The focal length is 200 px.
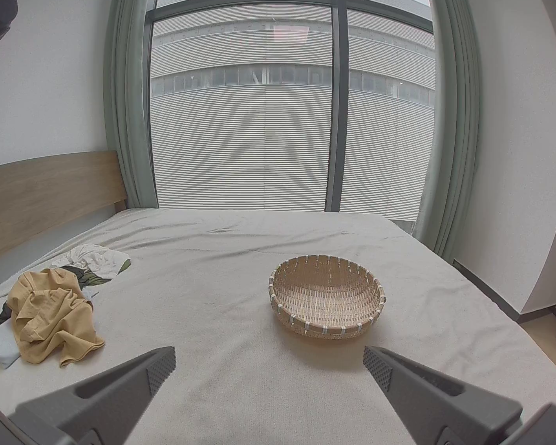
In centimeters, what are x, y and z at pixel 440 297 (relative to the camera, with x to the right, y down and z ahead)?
(50.3, 21.4, 49.9)

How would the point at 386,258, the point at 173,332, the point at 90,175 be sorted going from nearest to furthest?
the point at 173,332
the point at 386,258
the point at 90,175

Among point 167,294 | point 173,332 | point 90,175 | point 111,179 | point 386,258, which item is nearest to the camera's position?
point 173,332

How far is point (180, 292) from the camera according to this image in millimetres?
512

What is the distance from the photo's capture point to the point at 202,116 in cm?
136.3

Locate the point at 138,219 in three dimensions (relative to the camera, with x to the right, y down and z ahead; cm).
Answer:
(-88.5, -3.7, 113.3)

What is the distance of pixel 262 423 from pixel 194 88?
70.49 inches

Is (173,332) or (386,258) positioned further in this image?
(386,258)

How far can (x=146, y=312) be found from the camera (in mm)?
423

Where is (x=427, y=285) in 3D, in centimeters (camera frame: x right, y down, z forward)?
(49.4, 19.3, 56.1)

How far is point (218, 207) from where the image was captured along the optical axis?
153.5 cm

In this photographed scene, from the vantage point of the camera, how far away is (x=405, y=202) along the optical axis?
55.75 inches

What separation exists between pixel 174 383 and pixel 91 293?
0.43m

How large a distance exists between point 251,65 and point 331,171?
95.5cm

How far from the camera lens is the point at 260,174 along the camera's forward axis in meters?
1.48

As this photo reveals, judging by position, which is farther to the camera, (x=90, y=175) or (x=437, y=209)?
(x=437, y=209)

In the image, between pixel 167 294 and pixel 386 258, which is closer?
pixel 167 294

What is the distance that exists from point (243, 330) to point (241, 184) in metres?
1.24

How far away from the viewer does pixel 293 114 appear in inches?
54.32

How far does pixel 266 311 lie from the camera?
45.4 centimetres

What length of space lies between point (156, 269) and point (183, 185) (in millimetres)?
1033

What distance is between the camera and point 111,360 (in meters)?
0.27
